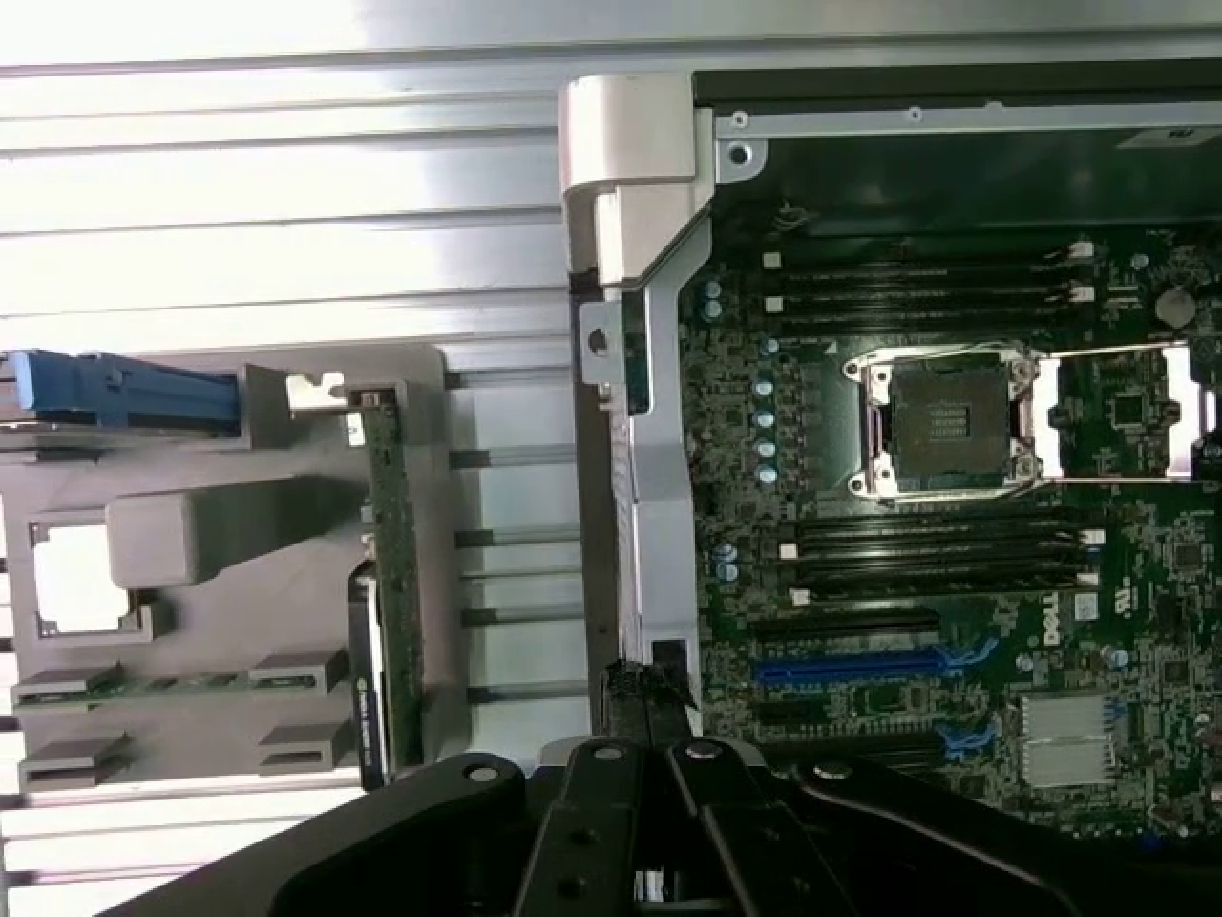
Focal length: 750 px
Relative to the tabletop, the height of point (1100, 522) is 0.8 in.
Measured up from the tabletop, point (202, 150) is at 0.0 in.
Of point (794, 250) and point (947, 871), point (794, 250) is lower.
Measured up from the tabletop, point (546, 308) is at 0.0 in.
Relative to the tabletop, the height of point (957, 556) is 0.7 in.
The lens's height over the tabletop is 14.8 in.
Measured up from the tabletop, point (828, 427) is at 0.6 in.
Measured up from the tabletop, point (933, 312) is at 0.6 in.
